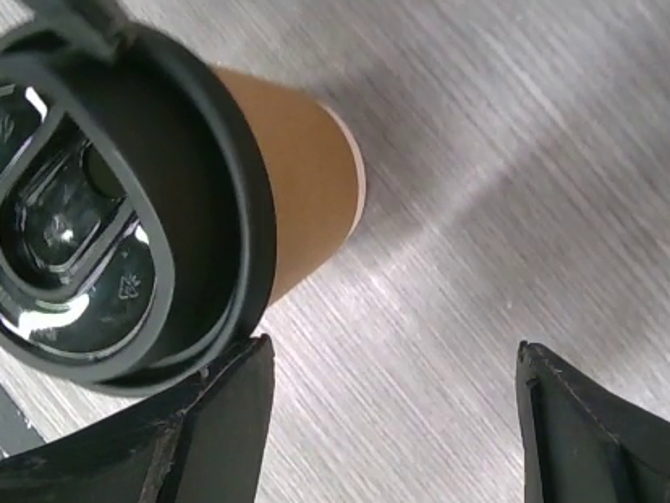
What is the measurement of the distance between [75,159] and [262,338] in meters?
0.054

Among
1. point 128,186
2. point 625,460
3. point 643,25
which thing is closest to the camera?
point 625,460

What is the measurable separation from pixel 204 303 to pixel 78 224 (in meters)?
0.031

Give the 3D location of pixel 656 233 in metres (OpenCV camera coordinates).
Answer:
(0.097, -0.006, 0.183)

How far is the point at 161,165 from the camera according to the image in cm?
12.0

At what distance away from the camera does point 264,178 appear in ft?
0.424

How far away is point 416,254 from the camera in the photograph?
21.8cm

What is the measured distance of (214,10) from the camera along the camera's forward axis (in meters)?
0.231

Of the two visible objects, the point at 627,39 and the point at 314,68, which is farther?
the point at 314,68

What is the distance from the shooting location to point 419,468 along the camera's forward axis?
0.236m

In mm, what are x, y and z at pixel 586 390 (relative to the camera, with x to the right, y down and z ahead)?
(43, 24, 104)

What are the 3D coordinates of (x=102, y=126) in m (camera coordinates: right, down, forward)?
(-0.040, -0.022, 0.117)

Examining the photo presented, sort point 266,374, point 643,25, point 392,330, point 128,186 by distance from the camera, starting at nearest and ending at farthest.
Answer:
point 128,186, point 266,374, point 643,25, point 392,330

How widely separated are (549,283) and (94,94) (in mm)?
143

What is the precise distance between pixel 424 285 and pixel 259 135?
9.9 cm

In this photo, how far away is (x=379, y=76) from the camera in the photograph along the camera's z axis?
0.690ft

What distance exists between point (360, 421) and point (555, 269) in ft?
0.317

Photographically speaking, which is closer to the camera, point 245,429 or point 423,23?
point 245,429

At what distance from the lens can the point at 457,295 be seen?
21.4 centimetres

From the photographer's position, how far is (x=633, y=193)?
0.183m

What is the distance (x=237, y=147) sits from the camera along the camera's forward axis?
4.91 inches

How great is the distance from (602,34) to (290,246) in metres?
0.111

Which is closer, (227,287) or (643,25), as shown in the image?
(227,287)
